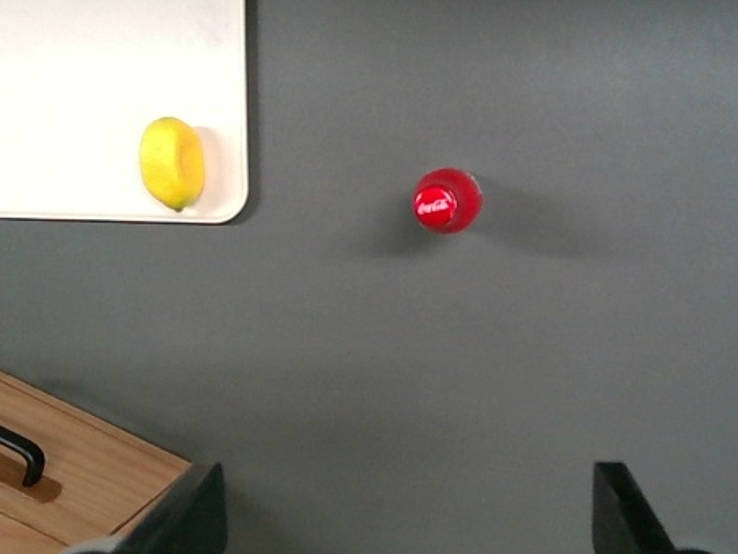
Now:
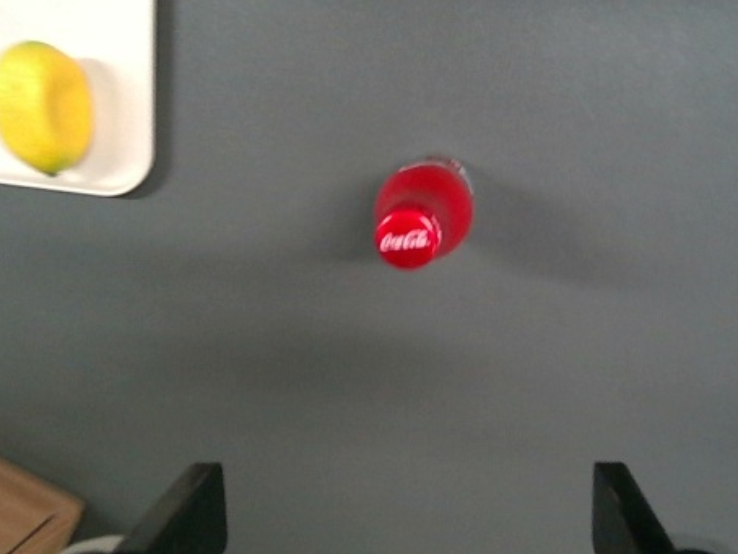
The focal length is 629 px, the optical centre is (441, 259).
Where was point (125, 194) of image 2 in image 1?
[229, 221]
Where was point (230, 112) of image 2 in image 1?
[301, 154]
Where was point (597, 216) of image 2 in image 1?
[577, 205]
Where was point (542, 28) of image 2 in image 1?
[521, 72]
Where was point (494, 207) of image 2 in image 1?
[499, 205]
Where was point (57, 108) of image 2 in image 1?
[184, 161]
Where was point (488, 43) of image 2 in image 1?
[483, 87]
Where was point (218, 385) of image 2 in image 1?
[303, 361]
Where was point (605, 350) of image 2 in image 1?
[595, 307]
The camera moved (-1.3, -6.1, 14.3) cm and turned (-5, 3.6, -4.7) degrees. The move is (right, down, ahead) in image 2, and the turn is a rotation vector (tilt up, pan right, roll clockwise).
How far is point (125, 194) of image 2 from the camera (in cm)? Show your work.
Same point in image 1: (229, 221)
Lens distortion: small
Corrected for the turn = (229, 221) rotated by (5, -3.6, 4.7) degrees = (188, 144)
Shift in x = 188 − 125 = 63 px
Pixels from centre = 188 − 441 = -253 px
Depth = (focal length × move right − pixels from centre × move ahead) ÷ shift = (629 × (-1.3) − (-253) × 14.3) ÷ 63 = (-817.7 − (-3617.9)) ÷ 63 = 2800.2 ÷ 63 = 44.4 cm
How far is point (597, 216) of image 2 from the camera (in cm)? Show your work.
Same point in image 1: (577, 205)
Lens distortion: small
Corrected for the turn = (577, 205) rotated by (5, -3.6, 4.7) degrees = (544, 160)
Shift in y = 160 − 216 = -56 px
Pixels from centre = 160 − 259 = -99 px
Depth = (focal length × move down − pixels from centre × move ahead) ÷ shift = (629 × (-6.1) − (-99) × 14.3) ÷ (-56) = (-3836.9 − (-1415.7)) ÷ (-56) = -2421.2 ÷ (-56) = 43.2 cm
